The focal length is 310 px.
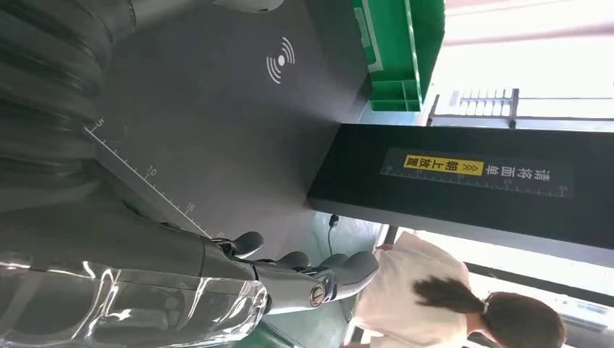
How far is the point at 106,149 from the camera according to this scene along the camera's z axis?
221mm

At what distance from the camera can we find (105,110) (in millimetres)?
217

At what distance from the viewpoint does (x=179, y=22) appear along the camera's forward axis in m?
0.26
